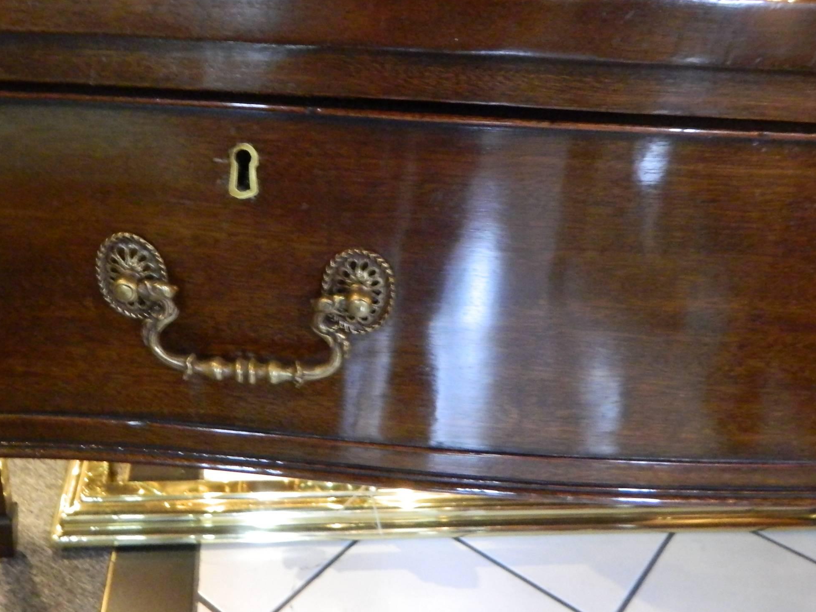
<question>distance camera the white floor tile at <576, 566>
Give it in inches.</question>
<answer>42.4 in</answer>
